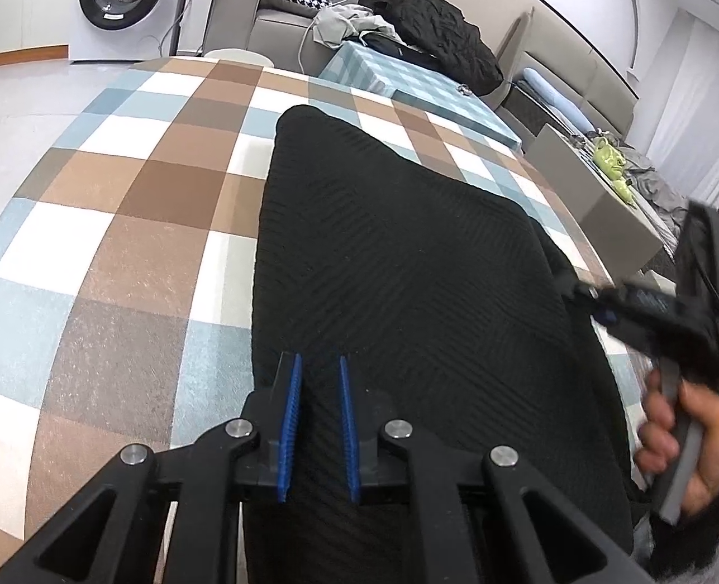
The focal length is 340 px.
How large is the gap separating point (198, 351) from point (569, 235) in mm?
539

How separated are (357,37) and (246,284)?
153.3 centimetres

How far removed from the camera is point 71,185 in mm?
179

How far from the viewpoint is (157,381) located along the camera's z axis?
0.473ft

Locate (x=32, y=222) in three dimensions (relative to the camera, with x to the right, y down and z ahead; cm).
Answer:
(-21.7, -4.4, 14.9)

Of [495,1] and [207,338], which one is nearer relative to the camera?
[207,338]

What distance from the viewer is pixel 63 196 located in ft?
0.561

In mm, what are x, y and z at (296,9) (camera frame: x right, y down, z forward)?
(-257, -1351, 1221)

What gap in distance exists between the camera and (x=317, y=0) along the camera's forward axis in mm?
1244

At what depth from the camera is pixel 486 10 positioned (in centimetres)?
197.2

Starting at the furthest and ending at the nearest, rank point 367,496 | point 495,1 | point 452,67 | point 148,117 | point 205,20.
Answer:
point 495,1 → point 452,67 → point 205,20 → point 148,117 → point 367,496

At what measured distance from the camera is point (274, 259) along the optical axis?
0.166 m

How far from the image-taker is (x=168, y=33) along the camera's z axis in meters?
1.180

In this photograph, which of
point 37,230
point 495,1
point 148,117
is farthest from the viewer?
point 495,1

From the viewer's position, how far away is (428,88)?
43.13 inches

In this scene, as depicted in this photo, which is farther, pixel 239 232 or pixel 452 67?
pixel 452 67

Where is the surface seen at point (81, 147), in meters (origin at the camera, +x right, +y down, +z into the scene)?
(-0.231, -0.121, 0.201)

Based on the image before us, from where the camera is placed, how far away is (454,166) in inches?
16.73

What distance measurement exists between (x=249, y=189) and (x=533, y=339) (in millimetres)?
237

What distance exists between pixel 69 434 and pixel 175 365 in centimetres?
6.8

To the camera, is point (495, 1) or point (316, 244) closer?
point (316, 244)

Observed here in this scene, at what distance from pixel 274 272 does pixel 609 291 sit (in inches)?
10.00

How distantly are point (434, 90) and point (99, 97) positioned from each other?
1167mm
